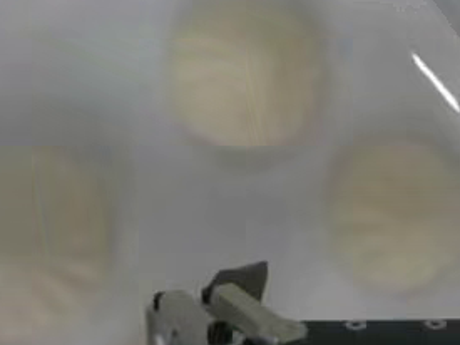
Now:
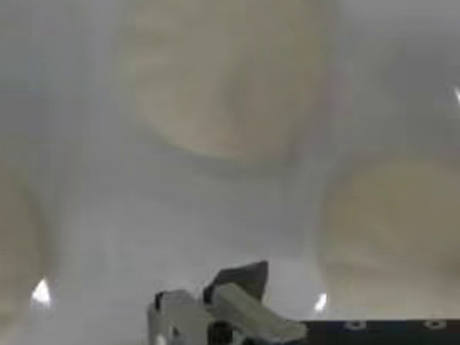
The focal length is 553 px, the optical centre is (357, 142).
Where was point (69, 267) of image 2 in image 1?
[124, 254]
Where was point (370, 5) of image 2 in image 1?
[350, 31]
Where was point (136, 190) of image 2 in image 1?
[176, 186]
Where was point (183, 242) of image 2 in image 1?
[216, 227]
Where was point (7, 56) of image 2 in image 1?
[70, 80]
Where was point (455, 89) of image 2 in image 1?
[419, 93]
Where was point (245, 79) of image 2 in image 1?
[258, 92]
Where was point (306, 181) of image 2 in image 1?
[312, 172]
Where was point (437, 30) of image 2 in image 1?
[402, 48]
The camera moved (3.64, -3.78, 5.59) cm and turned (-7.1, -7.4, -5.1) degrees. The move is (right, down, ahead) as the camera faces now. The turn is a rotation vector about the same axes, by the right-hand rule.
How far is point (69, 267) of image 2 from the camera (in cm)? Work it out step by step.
In image 1: (124, 254)
Lens distortion: small
Corrected for the turn = (124, 254) rotated by (7.1, 7.4, 5.1) degrees = (201, 164)
Shift in x = 201 - 69 = 132 px
Pixels from centre = 201 - 357 = -156 px
Depth = (focal length * move right - pixels from centre * move ahead) / shift = (553 * 3.64 - (-156) * 5.59) / 132 = (2012.92 - (-872.04)) / 132 = 2884.96 / 132 = 21.9 cm
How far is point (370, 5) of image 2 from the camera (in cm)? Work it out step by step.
In image 1: (350, 31)
Lens distortion: small
Corrected for the turn = (350, 31) rotated by (7.1, 7.4, 5.1) degrees = (436, -41)
Shift in x = 436 - 370 = 66 px
Pixels from centre = 436 - 357 = 79 px
Depth = (focal length * move right - pixels from centre * move ahead) / shift = (553 * 3.64 - 79 * 5.59) / 66 = (2012.92 - 441.61) / 66 = 1571.31 / 66 = 23.8 cm
